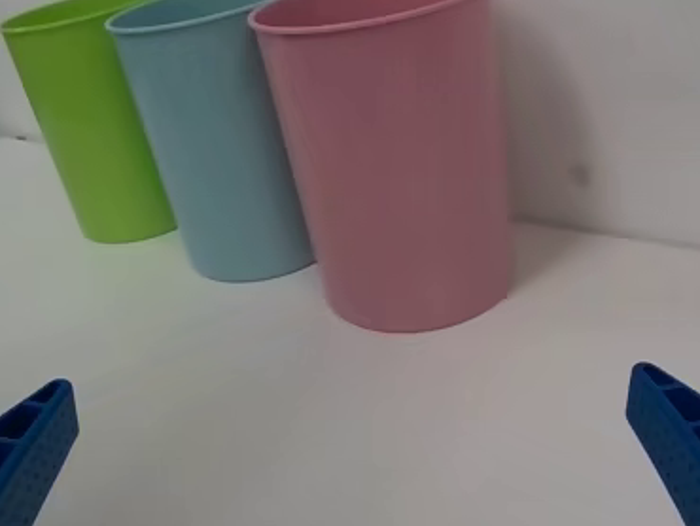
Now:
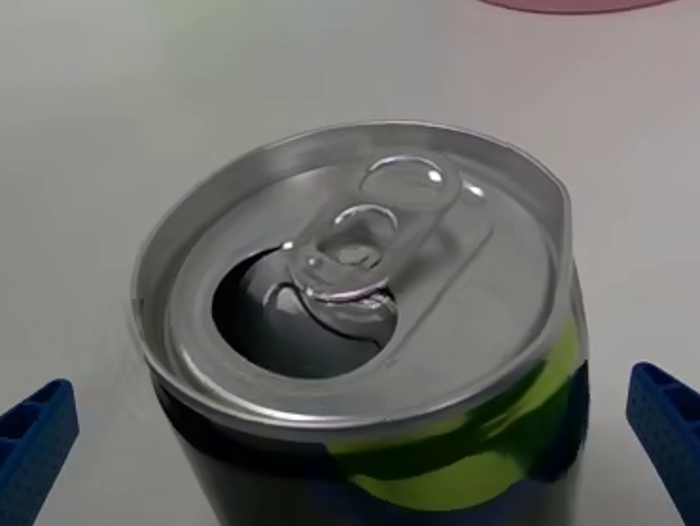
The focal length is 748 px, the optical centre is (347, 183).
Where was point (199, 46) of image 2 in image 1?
[138, 369]
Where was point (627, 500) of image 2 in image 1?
out of view
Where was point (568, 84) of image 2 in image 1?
[394, 402]
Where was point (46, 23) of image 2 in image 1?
[16, 345]
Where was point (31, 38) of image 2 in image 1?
[6, 362]
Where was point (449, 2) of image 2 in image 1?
[321, 320]
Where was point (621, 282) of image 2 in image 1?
out of view
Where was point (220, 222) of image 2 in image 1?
out of view
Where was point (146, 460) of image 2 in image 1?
out of view
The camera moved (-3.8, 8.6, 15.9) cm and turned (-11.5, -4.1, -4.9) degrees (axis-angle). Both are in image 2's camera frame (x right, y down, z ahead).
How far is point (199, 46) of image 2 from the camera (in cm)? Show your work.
In image 1: (138, 369)
Lens distortion: small
Without the rotation = (138, 369) rotated by (11.5, 4.1, 4.9) degrees = (191, 198)
Disparity in y = 198 − 46 = 152 px
Pixels from centre = 198 − 183 = 15 px
Depth = (focal length × move down − pixels from centre × move ahead) / disparity = (748 × 8.6 − 15 × 15.9) / 152 = (6432.8 − 238.5) / 152 = 6194.3 / 152 = 40.8 cm
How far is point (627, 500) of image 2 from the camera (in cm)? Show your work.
In image 1: out of view, so can't triangulate
Depth by eye ≈ 16.2 cm
